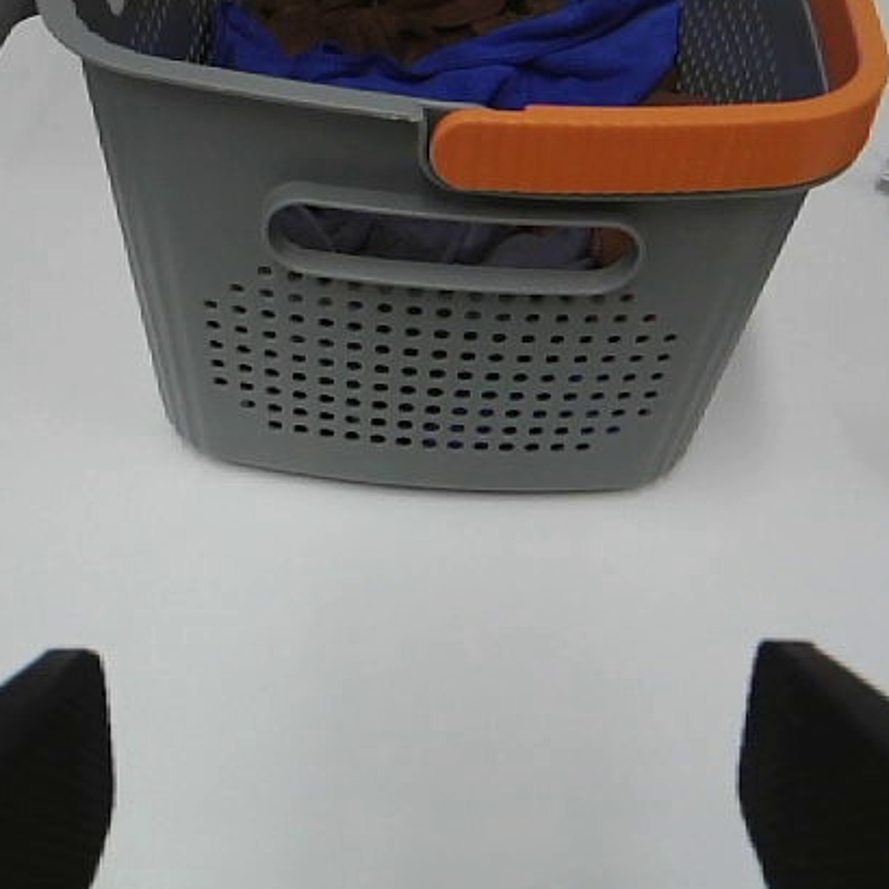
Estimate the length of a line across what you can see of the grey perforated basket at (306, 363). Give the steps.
Actual size: about 23.5 cm
Edge pixels: (107, 160), (706, 400)
Size in the image = sqrt((706 - 107)^2 + (400 - 160)^2) = 645 px
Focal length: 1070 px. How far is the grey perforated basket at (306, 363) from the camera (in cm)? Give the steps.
Distance = focal length * actual size / size in the image = 1070 * 23.5 / 645 = 39.0 cm
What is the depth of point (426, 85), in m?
0.563
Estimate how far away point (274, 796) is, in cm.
36.7
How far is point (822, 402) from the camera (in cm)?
50.7
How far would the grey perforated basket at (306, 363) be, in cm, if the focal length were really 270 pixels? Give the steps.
Distance = focal length * actual size / size in the image = 270 * 23.5 / 645 = 9.8 cm
